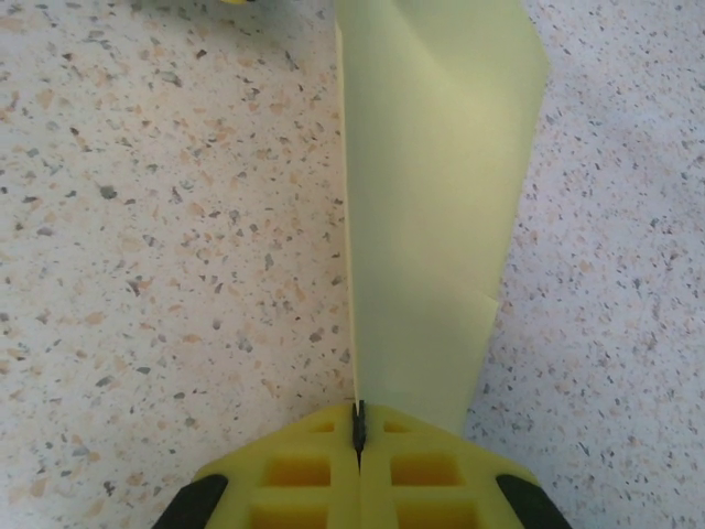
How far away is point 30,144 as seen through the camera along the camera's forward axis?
3.97 inches

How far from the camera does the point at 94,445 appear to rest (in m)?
0.09

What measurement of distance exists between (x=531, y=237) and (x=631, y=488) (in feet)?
0.30

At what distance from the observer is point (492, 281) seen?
14.2 centimetres

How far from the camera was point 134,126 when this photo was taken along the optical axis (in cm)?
11.0

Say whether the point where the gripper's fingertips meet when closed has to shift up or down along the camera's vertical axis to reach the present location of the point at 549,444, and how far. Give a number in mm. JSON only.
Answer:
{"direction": "down", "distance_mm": 21}

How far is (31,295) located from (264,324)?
52mm

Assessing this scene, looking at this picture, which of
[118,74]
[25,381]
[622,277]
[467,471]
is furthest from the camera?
[622,277]

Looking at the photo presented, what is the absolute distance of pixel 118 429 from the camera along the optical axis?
95 millimetres

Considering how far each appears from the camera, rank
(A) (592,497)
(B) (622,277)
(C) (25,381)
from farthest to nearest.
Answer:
(B) (622,277) → (A) (592,497) → (C) (25,381)

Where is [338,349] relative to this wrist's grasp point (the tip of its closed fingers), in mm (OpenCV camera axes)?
(-6, -13, 24)

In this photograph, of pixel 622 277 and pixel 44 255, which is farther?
pixel 622 277

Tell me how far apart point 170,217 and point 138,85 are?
3.7 centimetres

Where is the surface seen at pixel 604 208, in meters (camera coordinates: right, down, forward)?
(0.099, -0.024, 0.169)

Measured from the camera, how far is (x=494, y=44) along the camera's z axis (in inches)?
6.60

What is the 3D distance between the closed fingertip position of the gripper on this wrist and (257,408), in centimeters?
2.8

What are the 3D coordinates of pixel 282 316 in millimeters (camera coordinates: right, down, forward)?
(-19, 13, 113)

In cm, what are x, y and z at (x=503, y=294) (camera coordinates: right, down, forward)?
(4.9, 0.8, 14.2)

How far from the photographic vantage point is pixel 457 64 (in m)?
0.16

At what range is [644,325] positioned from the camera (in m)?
0.16

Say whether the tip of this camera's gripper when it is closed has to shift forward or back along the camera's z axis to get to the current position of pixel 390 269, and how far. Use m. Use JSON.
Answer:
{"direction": "forward", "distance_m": 0.037}

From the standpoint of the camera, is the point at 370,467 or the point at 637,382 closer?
the point at 370,467

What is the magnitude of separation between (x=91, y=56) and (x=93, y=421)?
91 mm

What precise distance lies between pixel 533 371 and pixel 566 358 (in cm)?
1.5

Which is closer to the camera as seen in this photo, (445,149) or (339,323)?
(339,323)

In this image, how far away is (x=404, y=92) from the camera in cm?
14.7

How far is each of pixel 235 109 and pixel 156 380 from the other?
75mm
